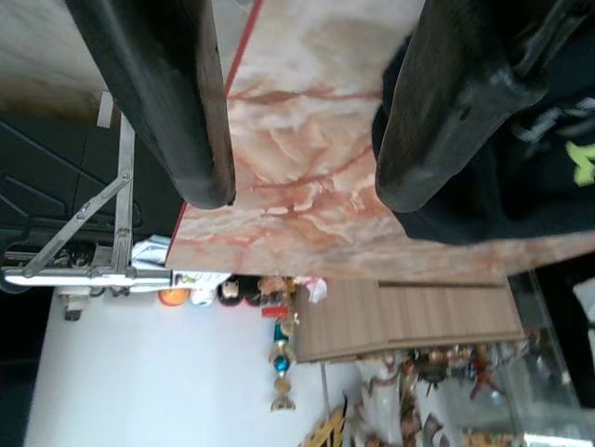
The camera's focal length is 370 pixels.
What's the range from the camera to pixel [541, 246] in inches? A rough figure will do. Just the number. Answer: 29
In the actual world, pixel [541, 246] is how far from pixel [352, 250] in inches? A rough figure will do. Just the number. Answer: 15
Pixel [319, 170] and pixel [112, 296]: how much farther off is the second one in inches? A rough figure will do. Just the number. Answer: 35
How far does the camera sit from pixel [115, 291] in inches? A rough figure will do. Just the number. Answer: 49
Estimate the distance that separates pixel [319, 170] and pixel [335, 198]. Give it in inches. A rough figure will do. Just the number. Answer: 3
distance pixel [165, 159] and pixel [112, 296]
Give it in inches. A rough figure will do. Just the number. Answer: 54
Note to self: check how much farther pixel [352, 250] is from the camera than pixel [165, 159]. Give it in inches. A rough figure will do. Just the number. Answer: 22
